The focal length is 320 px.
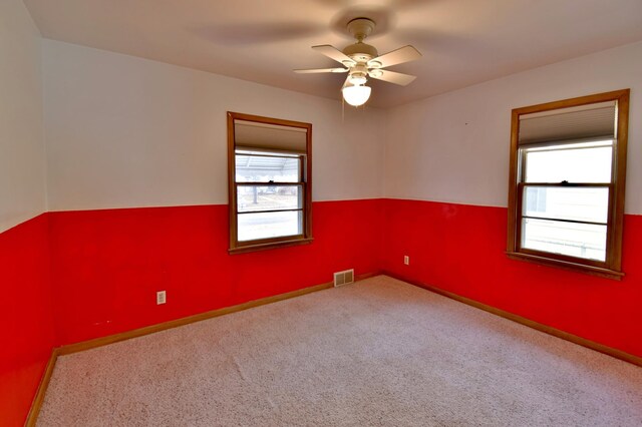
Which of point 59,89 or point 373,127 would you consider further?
point 373,127

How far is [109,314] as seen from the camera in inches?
109

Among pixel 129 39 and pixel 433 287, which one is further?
pixel 433 287

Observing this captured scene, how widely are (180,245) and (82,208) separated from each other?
0.83m

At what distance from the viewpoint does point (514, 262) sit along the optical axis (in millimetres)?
3273

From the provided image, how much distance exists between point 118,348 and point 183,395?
97 cm

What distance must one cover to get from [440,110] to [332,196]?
1696 mm

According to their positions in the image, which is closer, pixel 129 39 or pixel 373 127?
pixel 129 39

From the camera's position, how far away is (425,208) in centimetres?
416

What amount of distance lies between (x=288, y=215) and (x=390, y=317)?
65.1 inches

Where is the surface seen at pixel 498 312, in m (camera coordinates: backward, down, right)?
(-3.41, 1.06, 1.90)

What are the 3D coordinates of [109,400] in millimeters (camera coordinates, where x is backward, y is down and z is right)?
(-2074, 1219, -1376)

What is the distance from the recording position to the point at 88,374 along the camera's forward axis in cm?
234

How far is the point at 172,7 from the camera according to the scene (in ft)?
6.57

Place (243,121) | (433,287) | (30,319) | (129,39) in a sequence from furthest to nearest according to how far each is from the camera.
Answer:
(433,287), (243,121), (129,39), (30,319)

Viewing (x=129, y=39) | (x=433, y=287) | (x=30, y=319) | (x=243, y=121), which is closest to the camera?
(x=30, y=319)

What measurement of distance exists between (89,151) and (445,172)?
365cm

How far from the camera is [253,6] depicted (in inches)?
78.4

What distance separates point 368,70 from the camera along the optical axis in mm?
2340

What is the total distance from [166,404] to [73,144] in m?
2.09

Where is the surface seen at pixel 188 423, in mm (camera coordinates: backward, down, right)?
(-1885, 1245, -787)

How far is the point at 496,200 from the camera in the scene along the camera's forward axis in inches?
134

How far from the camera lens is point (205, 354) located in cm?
262
